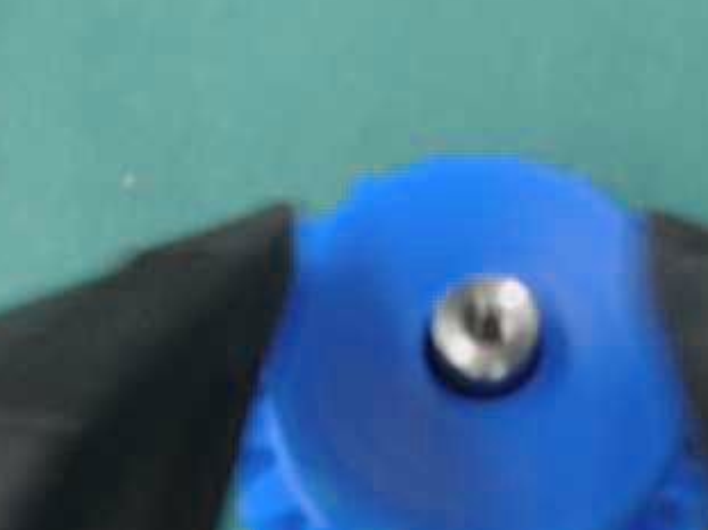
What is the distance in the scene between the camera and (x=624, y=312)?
169 mm

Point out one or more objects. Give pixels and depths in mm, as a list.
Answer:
- shaft [486,326]: 166 mm
- small gear [467,406]: 166 mm

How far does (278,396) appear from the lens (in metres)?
0.17

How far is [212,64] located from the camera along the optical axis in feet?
0.78

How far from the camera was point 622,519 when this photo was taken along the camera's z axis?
6.38 inches

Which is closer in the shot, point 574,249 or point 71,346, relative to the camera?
point 71,346

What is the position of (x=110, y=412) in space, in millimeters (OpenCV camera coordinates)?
(-16, 10, 100)

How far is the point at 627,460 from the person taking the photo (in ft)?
0.53

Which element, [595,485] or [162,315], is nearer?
[162,315]

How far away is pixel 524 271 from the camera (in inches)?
6.78

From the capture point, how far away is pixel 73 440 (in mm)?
95

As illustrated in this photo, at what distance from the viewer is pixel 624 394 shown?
0.543 feet

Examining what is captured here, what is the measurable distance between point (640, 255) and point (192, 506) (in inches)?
2.27

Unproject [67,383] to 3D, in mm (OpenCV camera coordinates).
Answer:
(-19, 8, 103)

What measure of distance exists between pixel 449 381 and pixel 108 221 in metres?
0.08

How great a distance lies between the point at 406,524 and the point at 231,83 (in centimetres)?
9.7

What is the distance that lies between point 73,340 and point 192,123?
0.13m

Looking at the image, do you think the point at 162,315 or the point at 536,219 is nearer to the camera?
the point at 162,315
